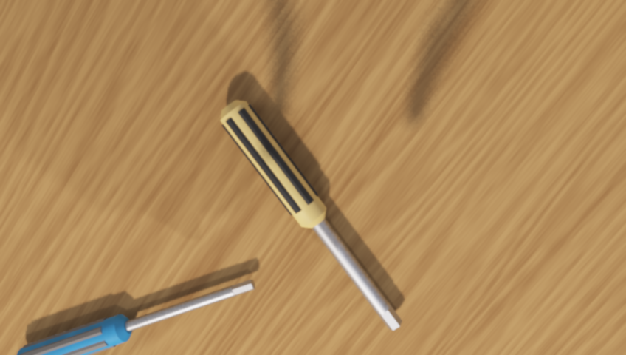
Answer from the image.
What's the camera depth reading for pixel (555, 296)?
23.7 cm.

The screwdriver at (297, 196) is how far from pixel (279, 187)?
0.9 cm.

Work out how far pixel (454, 198) is from pixel (18, 205).
20.8 cm.

What is the Euclidean distance between pixel (607, 88) and pixel (539, 137)?
3.4 cm.

Where along the depth axis is the screwdriver at (297, 196), counting from the camera?
22.1 cm.

Could you work out the distance between pixel (555, 296) and pixel (593, 299)?
1.7 cm.

Where along the depth axis is pixel (593, 299), counting from the camera?
23.6 cm.

What's the depth of pixel (607, 88) in this frame?
21.8 cm.

